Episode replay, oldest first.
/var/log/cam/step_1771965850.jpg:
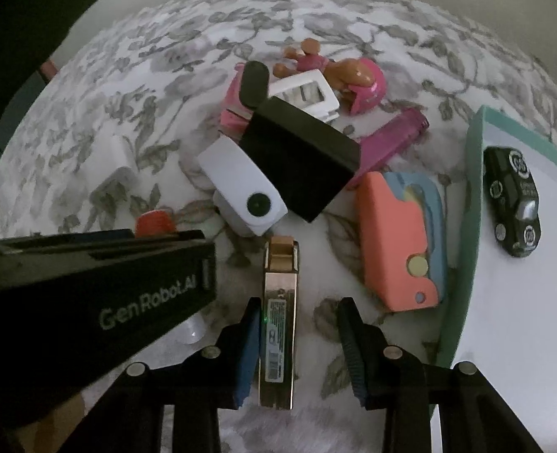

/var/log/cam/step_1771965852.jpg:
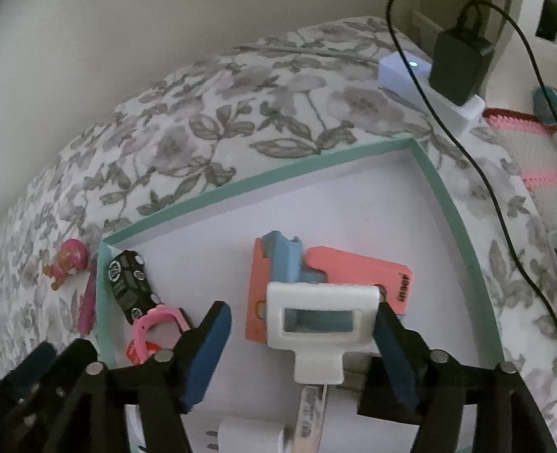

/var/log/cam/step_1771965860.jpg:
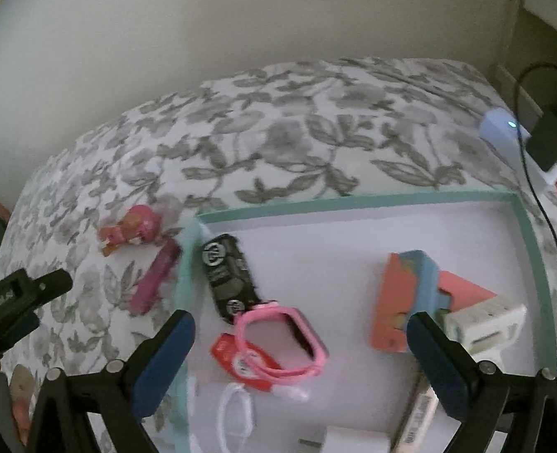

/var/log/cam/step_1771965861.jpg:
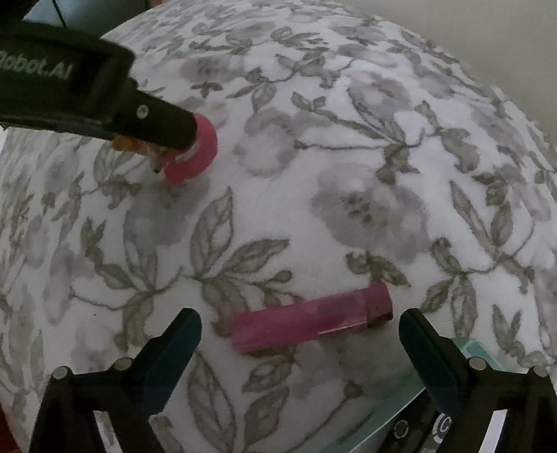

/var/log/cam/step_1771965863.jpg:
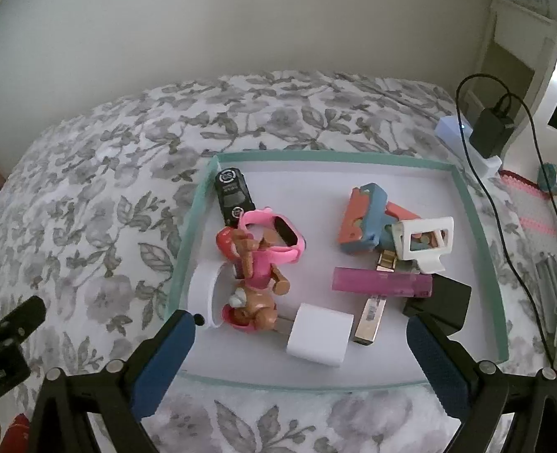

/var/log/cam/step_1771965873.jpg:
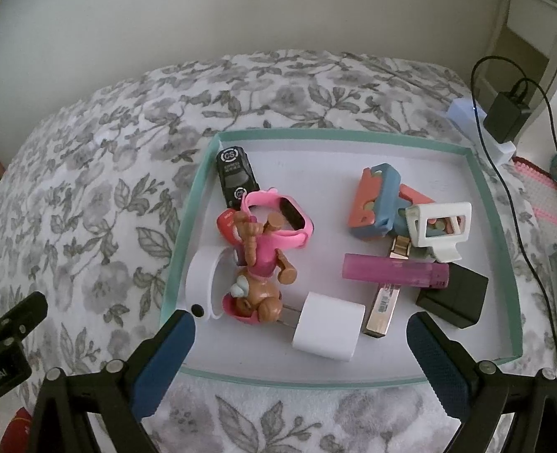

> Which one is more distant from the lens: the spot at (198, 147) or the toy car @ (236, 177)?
The spot at (198, 147).
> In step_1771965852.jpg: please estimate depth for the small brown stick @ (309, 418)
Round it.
12 centimeters.
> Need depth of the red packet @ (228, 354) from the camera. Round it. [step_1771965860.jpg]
16 centimeters.
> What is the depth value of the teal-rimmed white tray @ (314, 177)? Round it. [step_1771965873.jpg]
25 centimeters.
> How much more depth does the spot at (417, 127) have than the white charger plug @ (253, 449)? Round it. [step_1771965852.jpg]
9 centimeters.
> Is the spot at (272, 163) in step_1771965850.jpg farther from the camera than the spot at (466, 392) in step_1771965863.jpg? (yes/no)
Yes.
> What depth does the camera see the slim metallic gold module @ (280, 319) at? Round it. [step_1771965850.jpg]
11 centimeters.
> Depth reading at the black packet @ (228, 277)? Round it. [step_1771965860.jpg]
18 centimeters.
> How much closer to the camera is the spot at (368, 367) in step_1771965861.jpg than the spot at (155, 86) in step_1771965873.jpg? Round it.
31 centimeters.
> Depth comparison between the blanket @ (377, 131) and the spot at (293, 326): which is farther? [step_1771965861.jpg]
The blanket @ (377, 131).
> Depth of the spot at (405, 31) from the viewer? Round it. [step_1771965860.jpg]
30 centimeters.
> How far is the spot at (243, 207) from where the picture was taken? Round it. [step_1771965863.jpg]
25 centimeters.
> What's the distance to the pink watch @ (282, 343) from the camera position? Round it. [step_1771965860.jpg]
17 centimeters.
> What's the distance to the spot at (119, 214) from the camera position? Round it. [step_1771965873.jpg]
26 centimeters.
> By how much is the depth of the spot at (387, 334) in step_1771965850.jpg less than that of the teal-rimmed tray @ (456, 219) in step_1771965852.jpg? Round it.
3 centimeters.
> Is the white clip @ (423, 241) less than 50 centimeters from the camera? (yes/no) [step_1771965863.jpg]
Yes.
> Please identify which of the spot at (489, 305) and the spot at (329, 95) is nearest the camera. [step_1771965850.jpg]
The spot at (489, 305).
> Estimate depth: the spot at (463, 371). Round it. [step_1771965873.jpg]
5 centimeters.
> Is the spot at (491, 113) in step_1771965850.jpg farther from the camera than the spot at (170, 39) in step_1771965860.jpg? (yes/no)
No.
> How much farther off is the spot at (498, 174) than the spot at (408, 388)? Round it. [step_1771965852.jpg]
10 centimeters.
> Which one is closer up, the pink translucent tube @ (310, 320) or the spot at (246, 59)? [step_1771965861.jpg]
The pink translucent tube @ (310, 320).
